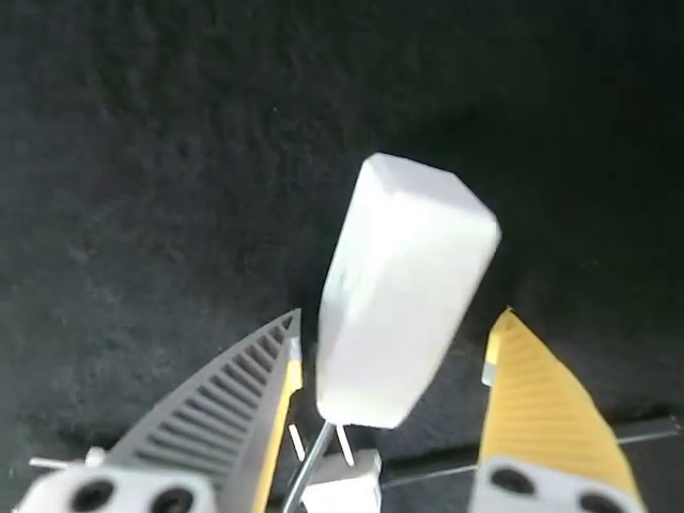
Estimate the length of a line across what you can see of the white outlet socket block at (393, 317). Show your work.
True size: about 5.4 cm
Opposite edges: (360, 425), (440, 170)
Size in pixels = sqrt((440 - 360)^2 + (425 - 170)^2) = 267 px
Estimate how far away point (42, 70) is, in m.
0.108
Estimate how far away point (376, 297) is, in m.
0.086
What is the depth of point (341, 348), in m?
0.093
